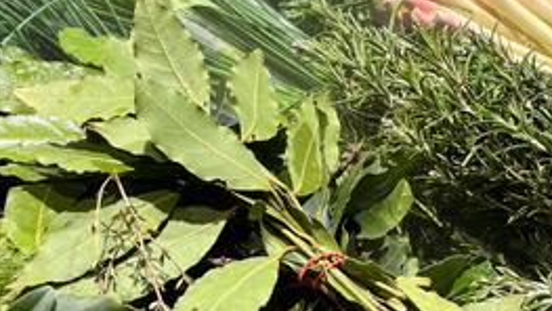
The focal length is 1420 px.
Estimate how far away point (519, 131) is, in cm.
85.2
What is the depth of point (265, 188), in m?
0.796
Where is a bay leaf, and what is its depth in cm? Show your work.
Position in the image: (164, 253)
Edge pixels: (72, 293), (227, 213)
Size in pixels = √((227 − 72)² + (293 − 213)²) = 174 px
True size ≈ 9.7 cm
Depth = focal length × true size / size in pixels = 1420 × 9.7 / 174 = 79.2 cm
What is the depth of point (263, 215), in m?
0.802
